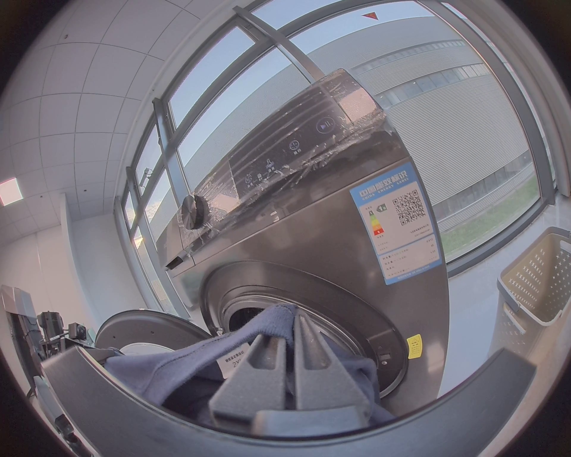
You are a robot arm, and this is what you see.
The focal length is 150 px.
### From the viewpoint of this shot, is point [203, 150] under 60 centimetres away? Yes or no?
no

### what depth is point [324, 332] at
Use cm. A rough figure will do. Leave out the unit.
20

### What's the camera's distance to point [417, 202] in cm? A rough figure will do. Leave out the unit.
12

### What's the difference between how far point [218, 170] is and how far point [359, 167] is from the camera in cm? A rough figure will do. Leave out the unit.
7

